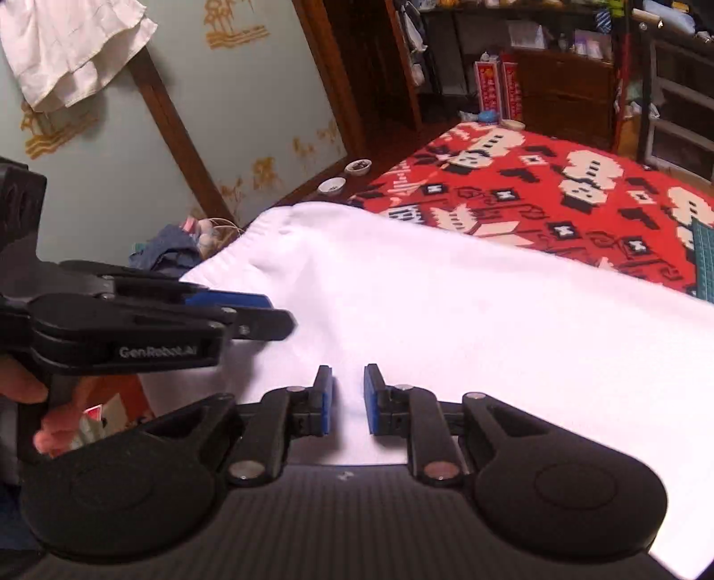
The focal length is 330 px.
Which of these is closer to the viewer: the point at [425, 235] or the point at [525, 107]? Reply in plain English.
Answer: I'd say the point at [425, 235].
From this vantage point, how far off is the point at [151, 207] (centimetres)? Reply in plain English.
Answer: Approximately 101 centimetres.
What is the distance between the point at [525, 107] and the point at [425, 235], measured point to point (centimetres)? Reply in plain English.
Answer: About 170 centimetres apart.
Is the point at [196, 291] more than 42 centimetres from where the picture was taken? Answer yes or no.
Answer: No
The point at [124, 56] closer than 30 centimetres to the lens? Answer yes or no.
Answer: No
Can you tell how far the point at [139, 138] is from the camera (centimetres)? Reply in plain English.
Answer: Somewhere near 88 centimetres.
